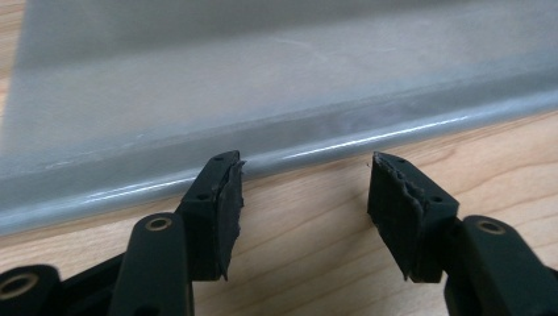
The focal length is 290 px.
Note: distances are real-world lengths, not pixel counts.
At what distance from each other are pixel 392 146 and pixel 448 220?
0.04 metres

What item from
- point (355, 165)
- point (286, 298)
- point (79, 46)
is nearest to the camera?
point (286, 298)

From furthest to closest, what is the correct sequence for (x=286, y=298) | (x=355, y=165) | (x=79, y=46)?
1. (x=79, y=46)
2. (x=355, y=165)
3. (x=286, y=298)

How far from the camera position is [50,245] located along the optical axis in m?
0.10

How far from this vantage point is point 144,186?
0.322 feet

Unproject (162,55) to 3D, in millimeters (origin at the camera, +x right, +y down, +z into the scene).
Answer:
(-57, -50, 141)

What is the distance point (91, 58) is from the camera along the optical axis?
0.14 meters

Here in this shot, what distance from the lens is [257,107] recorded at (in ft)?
0.42

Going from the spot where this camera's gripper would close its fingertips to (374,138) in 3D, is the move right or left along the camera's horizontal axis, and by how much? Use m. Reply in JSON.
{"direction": "right", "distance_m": 0.026}

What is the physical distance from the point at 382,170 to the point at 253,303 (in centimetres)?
6.0

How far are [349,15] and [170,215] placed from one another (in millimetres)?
141

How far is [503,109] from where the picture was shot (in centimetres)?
12.7

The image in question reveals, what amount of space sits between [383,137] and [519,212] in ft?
0.19

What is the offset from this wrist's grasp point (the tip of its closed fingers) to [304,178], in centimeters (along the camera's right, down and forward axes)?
(0.0, 0.2, 0.1)

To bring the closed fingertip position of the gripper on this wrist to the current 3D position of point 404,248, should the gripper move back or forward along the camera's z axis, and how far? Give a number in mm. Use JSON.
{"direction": "back", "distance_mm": 39}

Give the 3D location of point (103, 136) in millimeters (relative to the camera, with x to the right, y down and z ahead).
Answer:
(-75, -9, 121)

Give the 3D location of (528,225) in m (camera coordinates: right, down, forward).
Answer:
(0.093, 0.025, 0.105)

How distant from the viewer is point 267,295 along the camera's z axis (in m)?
0.10

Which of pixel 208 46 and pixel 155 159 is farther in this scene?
pixel 208 46

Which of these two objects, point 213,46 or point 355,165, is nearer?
point 355,165

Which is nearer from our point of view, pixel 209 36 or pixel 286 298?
pixel 286 298

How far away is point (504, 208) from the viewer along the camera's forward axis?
0.354ft

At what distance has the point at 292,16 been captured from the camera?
0.15 metres

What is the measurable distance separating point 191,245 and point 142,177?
0.05 metres

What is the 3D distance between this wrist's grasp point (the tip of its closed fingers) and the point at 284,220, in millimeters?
20

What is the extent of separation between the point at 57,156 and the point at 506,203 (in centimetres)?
18.0

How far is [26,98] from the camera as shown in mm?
128
